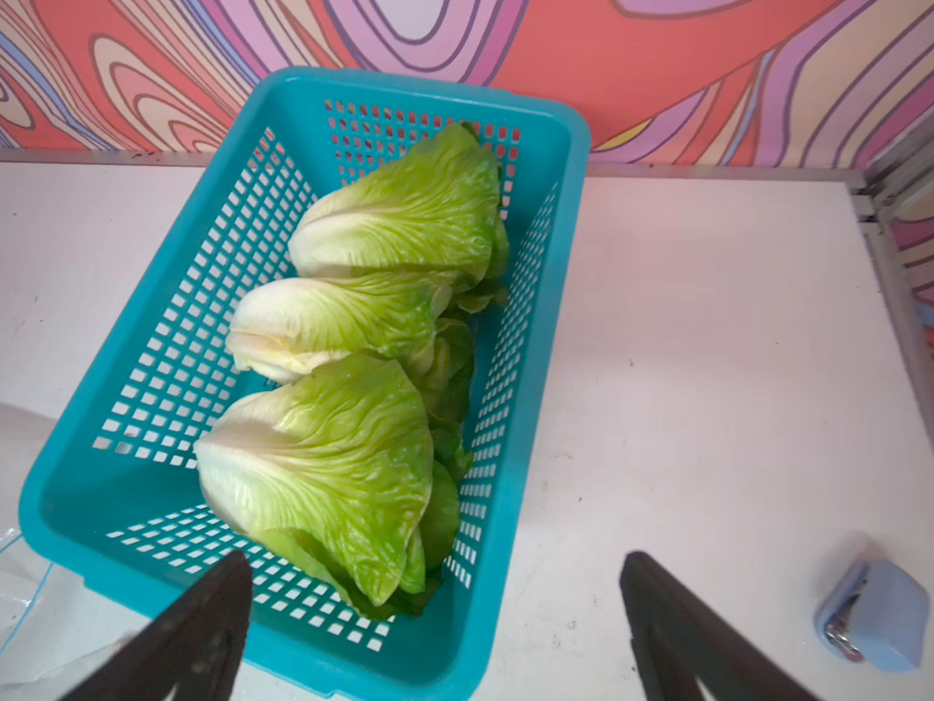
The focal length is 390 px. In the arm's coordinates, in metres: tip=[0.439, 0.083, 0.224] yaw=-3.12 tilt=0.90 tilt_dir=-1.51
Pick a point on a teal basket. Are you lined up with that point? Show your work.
Teal basket: at (69, 515)
Where the gripper would land if lowered vertically: (451, 556)
Gap right in the picture ≈ -0.216 m
Gap up in the picture ≈ 0.019 m
Picture right, in the arm's axes = (cos(yaw), sin(yaw)) = (cos(-3.12), sin(-3.12)) = (-1.000, -0.022)
Picture up, in the arm's axes = (-sin(yaw), cos(yaw)) = (0.022, -1.000)
Move = gap right × picture right + gap up × picture up = -0.216 × (-1.000, -0.022) + 0.019 × (0.022, -1.000) = (0.216, -0.014) m
Goal = tip + move = (0.439, 0.083) + (0.216, -0.014) = (0.655, 0.069) m
Distance to move = √(0.216² + (-0.014)²) = 0.216 m
Lined up (within 0.02 m)? 0.216 ≥ 0.02, so no
